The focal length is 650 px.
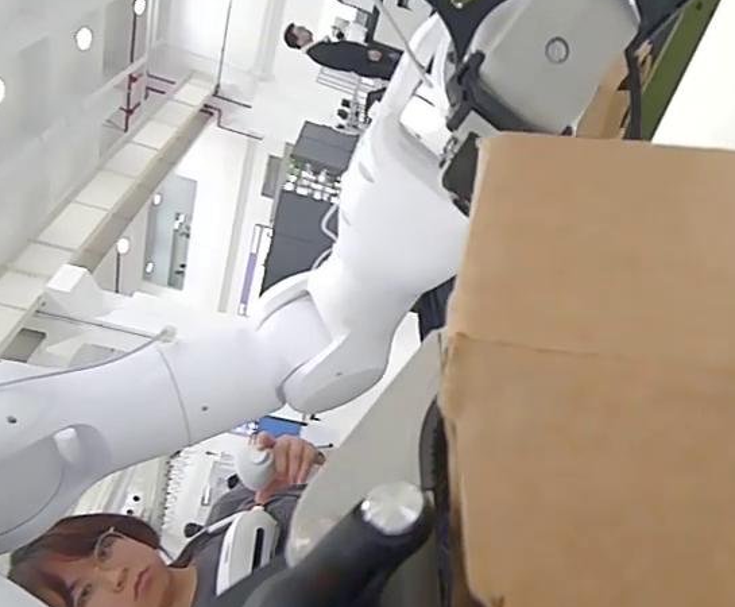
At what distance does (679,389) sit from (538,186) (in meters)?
0.052

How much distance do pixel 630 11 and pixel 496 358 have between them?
0.202 meters

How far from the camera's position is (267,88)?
7.585 m

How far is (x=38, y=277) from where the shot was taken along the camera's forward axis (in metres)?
6.406

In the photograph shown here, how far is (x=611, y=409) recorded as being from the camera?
6.5cm

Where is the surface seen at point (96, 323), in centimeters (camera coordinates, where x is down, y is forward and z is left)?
(17.4, 611.7, 238.4)

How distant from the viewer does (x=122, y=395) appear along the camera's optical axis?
52.6cm

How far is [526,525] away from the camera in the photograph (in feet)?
0.199

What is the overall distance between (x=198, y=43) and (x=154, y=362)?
8012 mm

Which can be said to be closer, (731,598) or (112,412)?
(731,598)

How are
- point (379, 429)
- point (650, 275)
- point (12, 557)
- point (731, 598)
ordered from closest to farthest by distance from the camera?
point (731, 598), point (650, 275), point (379, 429), point (12, 557)

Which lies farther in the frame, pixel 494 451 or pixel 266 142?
pixel 266 142

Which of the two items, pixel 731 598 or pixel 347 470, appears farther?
pixel 347 470

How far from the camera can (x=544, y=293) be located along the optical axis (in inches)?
3.09

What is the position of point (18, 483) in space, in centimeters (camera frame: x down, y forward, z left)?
(13.0, 50.2, 25.2)

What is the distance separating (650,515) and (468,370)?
25 mm

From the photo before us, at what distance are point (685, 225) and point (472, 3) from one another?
0.787 ft

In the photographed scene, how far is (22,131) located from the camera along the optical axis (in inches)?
265.59

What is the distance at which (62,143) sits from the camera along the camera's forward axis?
7.079 meters

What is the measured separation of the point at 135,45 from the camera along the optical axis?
780.9 centimetres

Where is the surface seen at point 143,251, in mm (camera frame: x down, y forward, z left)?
(-537, 7150, 2316)

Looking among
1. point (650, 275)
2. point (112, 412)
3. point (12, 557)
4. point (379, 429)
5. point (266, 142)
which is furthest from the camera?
point (266, 142)

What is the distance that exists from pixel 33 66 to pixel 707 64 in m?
7.348
